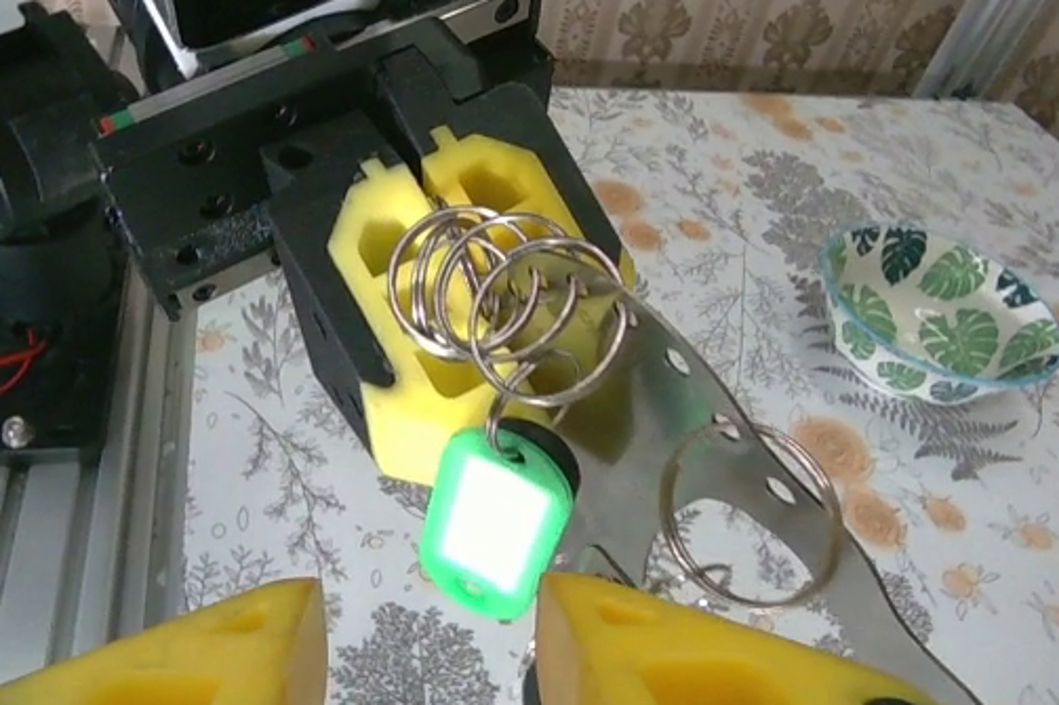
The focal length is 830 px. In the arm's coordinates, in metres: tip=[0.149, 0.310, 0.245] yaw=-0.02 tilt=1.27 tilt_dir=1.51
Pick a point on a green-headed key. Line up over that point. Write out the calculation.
Green-headed key: pixel (489, 518)
Spot straight below the gripper: below the image
Error right in the image ≈ 0.011 m
Error up in the image ≈ 0.022 m
Image right, in the arm's axes = (cos(yaw), sin(yaw)) = (cos(-0.02), sin(-0.02)) = (1.000, -0.020)
Image up, in the arm's axes = (-sin(yaw), cos(yaw)) = (0.020, 1.000)
Move = error right * image right + error up * image up = 0.011 * (1.000, -0.020) + 0.022 * (0.020, 1.000) = (0.011, 0.022) m
Target = tip + move = (0.149, 0.310) + (0.011, 0.022) = (0.160, 0.332) m
Distance to move = sqrt(0.011^2 + 0.022^2) = 0.025 m
Lined up already (within 0.02 m)? 0.025 >= 0.02, so no
